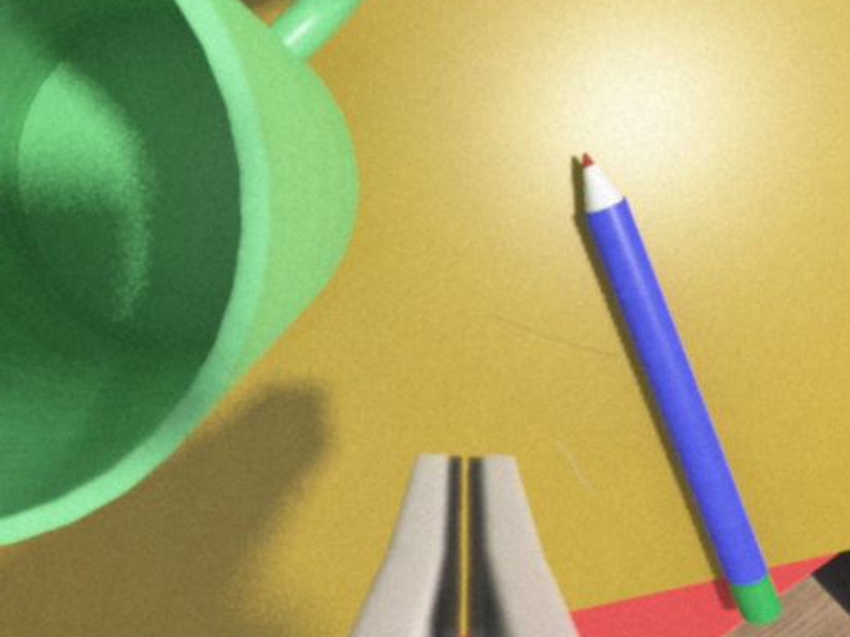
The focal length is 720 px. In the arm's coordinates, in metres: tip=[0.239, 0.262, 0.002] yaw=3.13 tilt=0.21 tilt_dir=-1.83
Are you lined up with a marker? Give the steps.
Marker: at (677, 395)
Spot straight below the gripper: (447, 346)
Error right in the picture ~ 0.057 m
Error up in the picture ~ -0.009 m
Picture right, in the arm's axes = (cos(yaw), sin(yaw)) = (cos(3.13), sin(3.13)) = (-1.000, 0.012)
Picture up, in the arm's axes = (-sin(yaw), cos(yaw)) = (-0.012, -1.000)
Move = error right * picture right + error up * picture up = 0.057 * (-1.000, 0.012) + (-0.009) * (-0.012, -1.000) = (-0.057, 0.010) m
Target = tip + move = (0.239, 0.262) + (-0.057, 0.010) = (0.182, 0.272) m
Length of the move = sqrt((-0.057)**2 + 0.010**2) = 0.058 m
Lined up (within 0.02 m)? 0.058 >= 0.02, so no
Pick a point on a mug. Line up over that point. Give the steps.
Mug: at (161, 148)
Spot straight below the gripper: (447, 346)
Error right in the picture ~ -0.069 m
Error up in the picture ~ 0.050 m
Picture right, in the arm's axes = (cos(yaw), sin(yaw)) = (cos(3.13), sin(3.13)) = (-1.000, 0.012)
Picture up, in the arm's axes = (-sin(yaw), cos(yaw)) = (-0.012, -1.000)
Move = error right * picture right + error up * picture up = -0.069 * (-1.000, 0.012) + 0.050 * (-0.012, -1.000) = (0.068, -0.051) m
Target = tip + move = (0.239, 0.262) + (0.068, -0.051) = (0.307, 0.211) m
Length of the move = sqrt(0.068**2 + (-0.051)**2) = 0.085 m
Lined up to begin with (within 0.02 m)? 0.085 >= 0.02, so no
